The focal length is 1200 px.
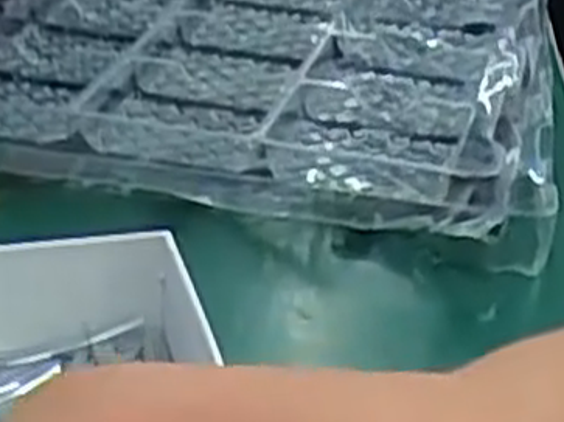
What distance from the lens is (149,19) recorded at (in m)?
0.55

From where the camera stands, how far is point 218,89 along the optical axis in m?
0.50

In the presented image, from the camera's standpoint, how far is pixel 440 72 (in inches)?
20.71

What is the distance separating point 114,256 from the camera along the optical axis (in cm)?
35.8

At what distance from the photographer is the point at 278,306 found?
17.50 inches

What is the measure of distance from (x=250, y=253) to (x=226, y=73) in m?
0.09

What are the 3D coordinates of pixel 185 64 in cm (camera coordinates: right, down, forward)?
(-4.2, -6.3, 51.8)

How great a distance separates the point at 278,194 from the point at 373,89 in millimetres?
89

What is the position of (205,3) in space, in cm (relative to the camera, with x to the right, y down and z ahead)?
(-3.7, -9.9, 57.8)

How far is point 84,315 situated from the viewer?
0.36 meters

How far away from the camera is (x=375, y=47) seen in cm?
52.5

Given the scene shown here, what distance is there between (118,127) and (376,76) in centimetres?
11.8

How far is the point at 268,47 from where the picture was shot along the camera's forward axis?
54.8 centimetres

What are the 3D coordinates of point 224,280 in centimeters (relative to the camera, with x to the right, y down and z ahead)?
(-2.1, 2.6, 44.1)

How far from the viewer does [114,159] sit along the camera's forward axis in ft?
1.44
